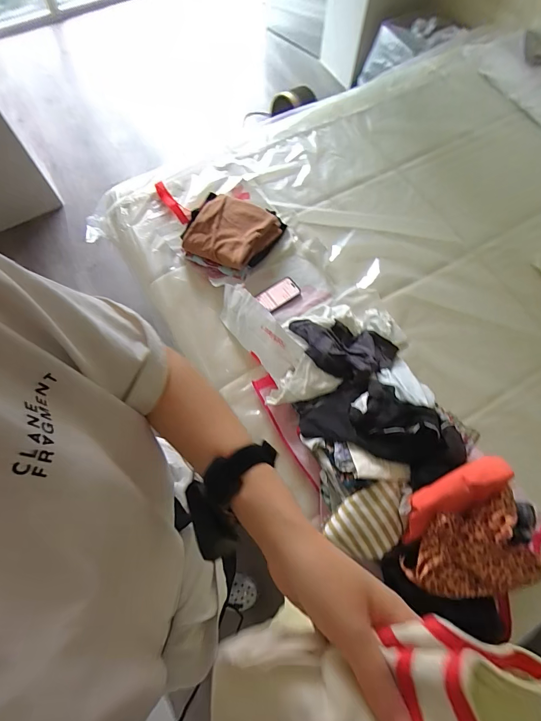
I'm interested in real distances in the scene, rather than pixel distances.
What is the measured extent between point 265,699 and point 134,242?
1.27m

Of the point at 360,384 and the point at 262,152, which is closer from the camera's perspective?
the point at 360,384

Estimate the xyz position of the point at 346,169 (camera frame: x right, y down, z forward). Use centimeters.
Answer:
(28.5, -72.4, 136.2)

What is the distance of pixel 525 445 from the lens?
99.9cm

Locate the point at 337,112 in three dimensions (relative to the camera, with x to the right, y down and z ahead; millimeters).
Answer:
(275, -1022, 1491)

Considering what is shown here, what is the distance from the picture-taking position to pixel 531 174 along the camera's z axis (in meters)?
1.41

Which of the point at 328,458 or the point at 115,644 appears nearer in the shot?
the point at 115,644

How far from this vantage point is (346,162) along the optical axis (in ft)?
4.53

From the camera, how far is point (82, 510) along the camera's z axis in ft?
0.77

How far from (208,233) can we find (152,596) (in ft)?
3.32

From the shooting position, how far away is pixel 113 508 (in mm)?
262

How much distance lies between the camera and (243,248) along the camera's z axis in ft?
3.62

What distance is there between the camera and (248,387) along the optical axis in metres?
1.03

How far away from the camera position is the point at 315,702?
0.20 m

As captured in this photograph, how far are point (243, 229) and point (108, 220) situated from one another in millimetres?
540

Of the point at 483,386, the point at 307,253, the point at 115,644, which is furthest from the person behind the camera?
the point at 307,253

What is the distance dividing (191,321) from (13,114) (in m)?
1.98

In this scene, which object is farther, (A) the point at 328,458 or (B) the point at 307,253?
(B) the point at 307,253

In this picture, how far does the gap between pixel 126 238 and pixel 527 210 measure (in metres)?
1.48

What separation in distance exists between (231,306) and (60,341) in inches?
32.76

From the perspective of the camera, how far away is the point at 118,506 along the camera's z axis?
0.878 feet

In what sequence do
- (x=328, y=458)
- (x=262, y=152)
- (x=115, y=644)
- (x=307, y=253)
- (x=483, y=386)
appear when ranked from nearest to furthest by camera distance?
(x=115, y=644), (x=328, y=458), (x=483, y=386), (x=307, y=253), (x=262, y=152)

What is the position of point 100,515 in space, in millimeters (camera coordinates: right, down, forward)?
(-121, 109, 248)
